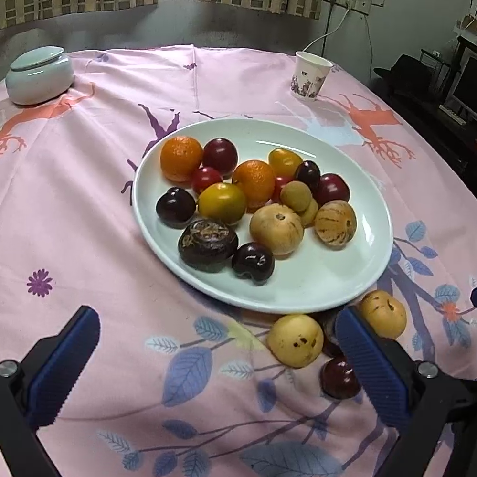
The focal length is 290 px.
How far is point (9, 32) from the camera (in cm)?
78.2
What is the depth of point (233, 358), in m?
0.195
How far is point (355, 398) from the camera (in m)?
0.173
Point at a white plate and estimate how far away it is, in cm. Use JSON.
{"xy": [355, 277], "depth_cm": 23.6}
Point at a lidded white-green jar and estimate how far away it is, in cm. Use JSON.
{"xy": [39, 75], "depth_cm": 39.4}
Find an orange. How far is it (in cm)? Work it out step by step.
Position in the image: (181, 157)
Opposite edges: (168, 180), (190, 137)
Apparent size = sqrt((190 - 168)**2 + (180 - 137)**2) = 48 px
Actual size ~ 4.8 cm
Depth = focal length * actual size / apparent size = 290 * 4.8 / 48 = 29.0 cm
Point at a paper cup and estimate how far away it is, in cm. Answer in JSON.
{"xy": [310, 76], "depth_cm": 46.2}
